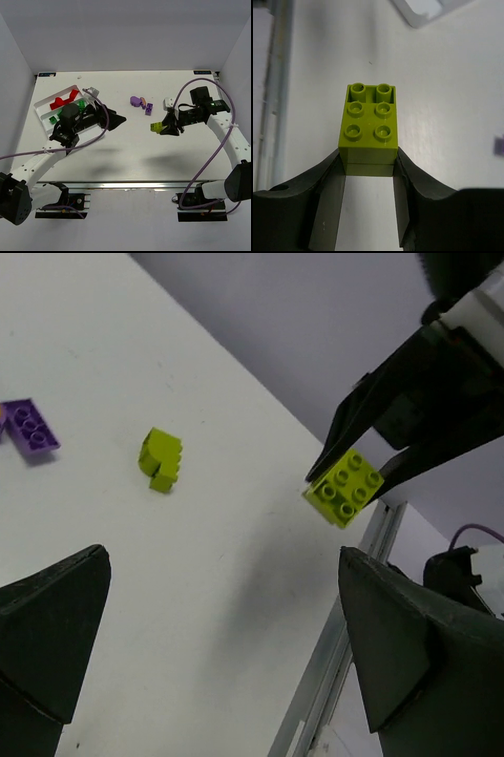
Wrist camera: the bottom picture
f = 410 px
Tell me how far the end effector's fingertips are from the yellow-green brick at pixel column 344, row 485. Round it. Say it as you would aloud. fifteen centimetres
